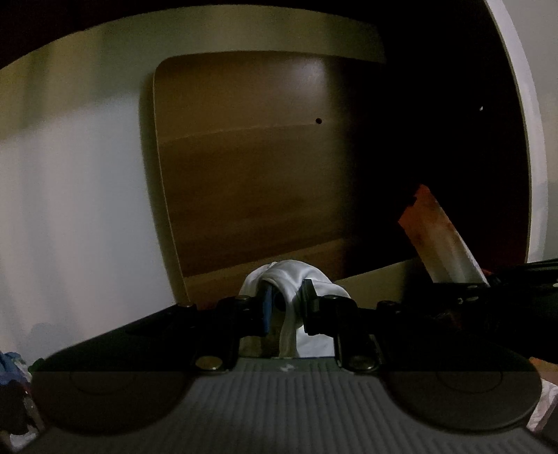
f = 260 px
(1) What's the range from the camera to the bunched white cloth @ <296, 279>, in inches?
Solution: It's 5.3 in away.
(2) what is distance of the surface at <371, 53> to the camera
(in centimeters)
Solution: Its depth is about 28.6 cm.
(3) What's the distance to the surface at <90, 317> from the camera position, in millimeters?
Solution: The surface at <90, 317> sits about 213 mm away.
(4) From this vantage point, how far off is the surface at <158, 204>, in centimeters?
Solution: Maybe 23.1 cm.
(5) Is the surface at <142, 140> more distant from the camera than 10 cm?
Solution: Yes.
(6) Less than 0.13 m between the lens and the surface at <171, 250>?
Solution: No.
